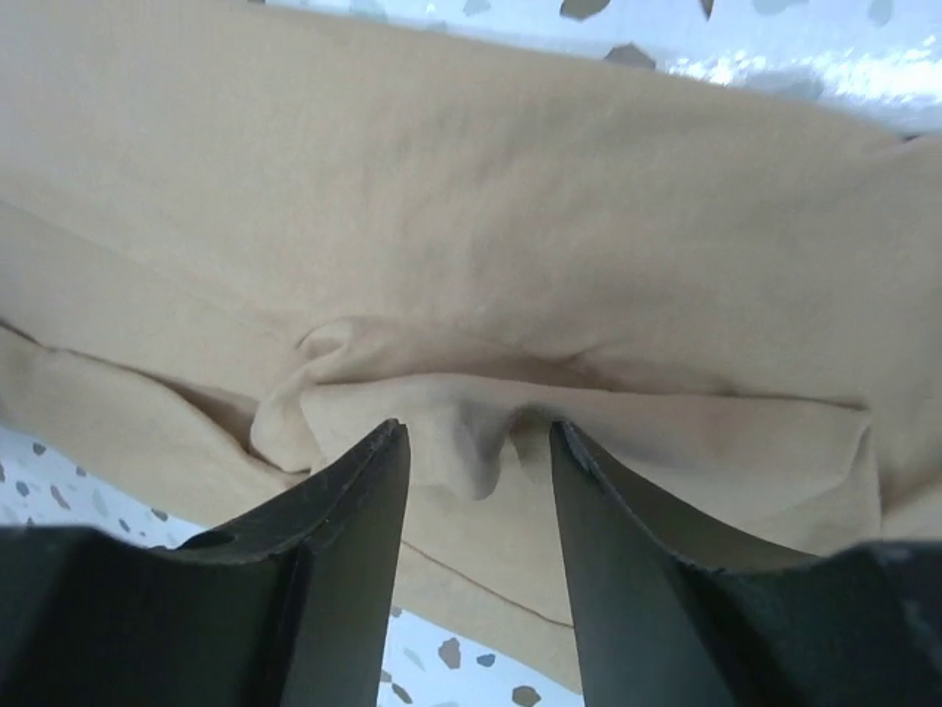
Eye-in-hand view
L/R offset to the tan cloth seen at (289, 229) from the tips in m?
Left 0.071 m.

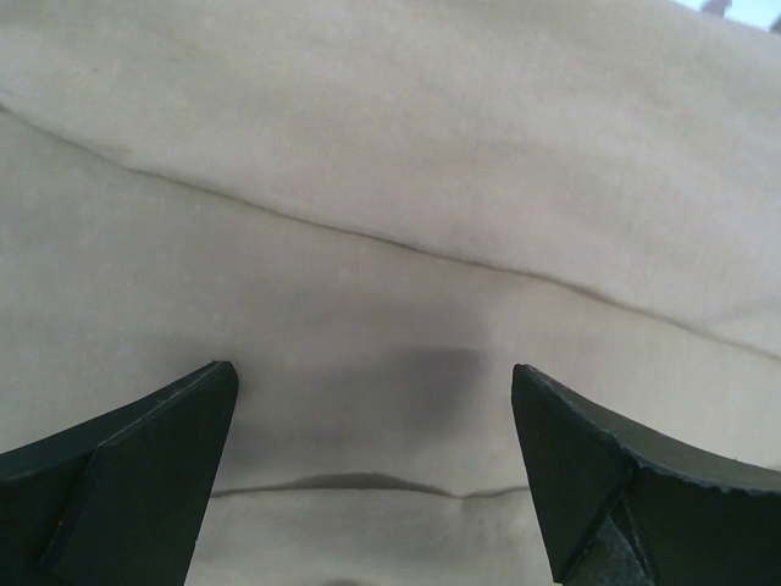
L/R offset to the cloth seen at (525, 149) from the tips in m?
Right 0.051 m.

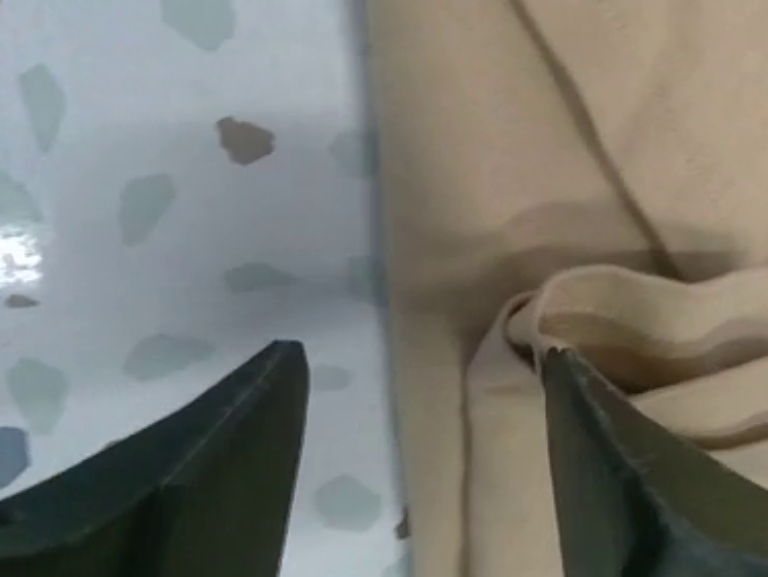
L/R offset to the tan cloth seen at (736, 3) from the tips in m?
Right 0.066 m.

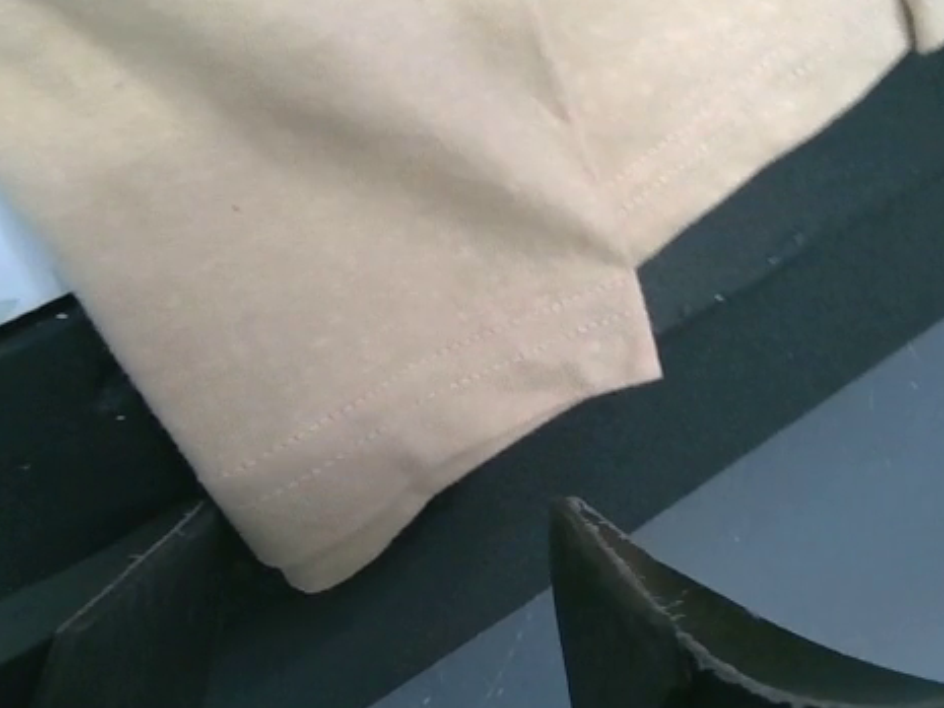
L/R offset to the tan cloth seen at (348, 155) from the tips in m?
Left 0.006 m.

